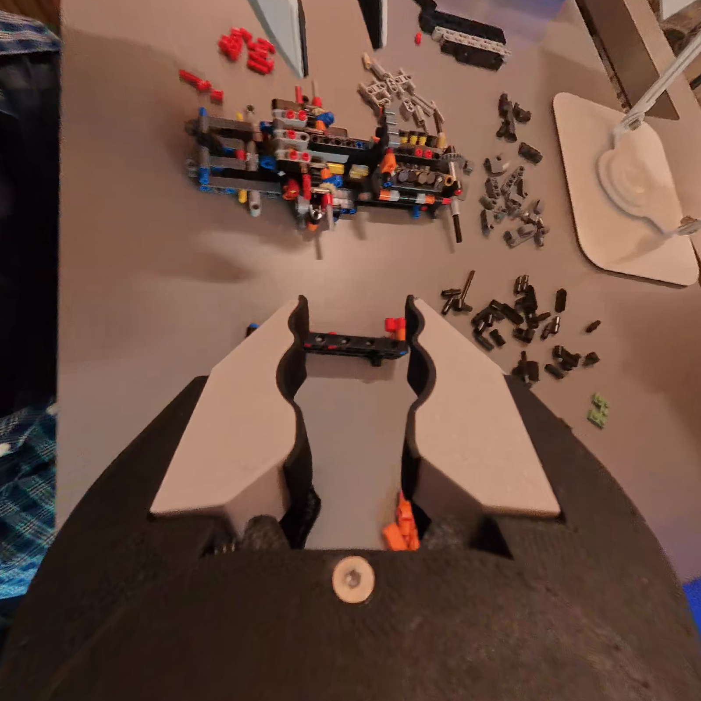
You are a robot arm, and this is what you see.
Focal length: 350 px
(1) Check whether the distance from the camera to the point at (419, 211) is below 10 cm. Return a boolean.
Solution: false
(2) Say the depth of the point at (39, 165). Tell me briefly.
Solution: 25.2 cm, roughly.
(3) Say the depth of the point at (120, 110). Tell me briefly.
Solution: Roughly 24.0 cm.
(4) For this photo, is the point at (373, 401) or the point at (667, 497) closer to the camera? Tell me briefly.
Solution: The point at (373, 401).
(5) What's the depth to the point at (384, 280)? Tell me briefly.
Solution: Looks like 26.7 cm.
